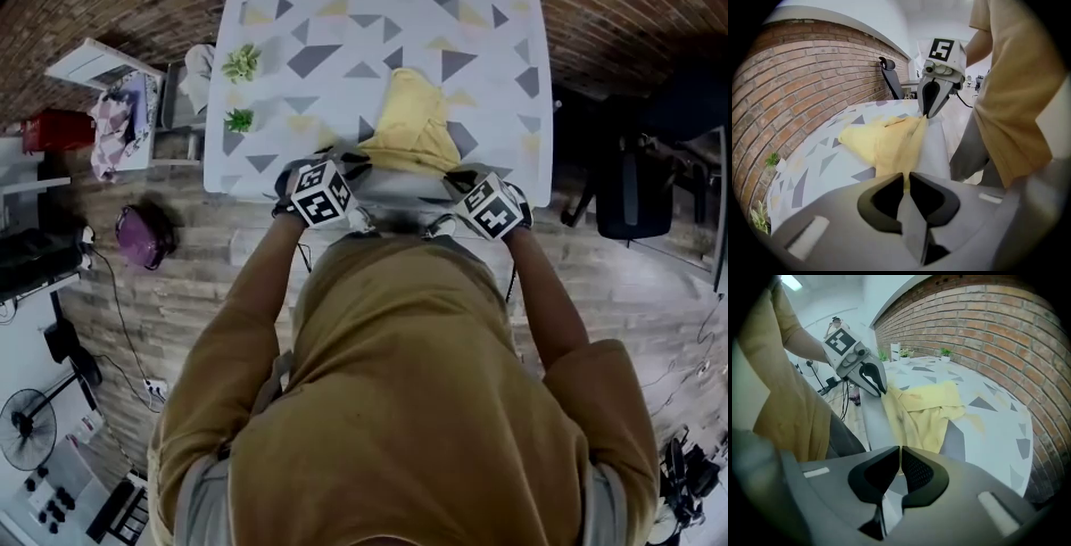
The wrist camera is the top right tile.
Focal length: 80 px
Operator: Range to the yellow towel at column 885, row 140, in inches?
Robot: I'd say 6.3 inches.
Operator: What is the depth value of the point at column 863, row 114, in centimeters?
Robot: About 35.2 centimeters.
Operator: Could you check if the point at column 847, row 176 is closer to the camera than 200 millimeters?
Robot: yes
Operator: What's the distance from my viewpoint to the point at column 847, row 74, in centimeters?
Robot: Approximately 44.6 centimeters.
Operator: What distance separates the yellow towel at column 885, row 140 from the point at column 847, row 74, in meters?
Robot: Straight line: 0.674 meters.
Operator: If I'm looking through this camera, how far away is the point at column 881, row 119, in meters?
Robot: The point at column 881, row 119 sits about 0.279 meters away.
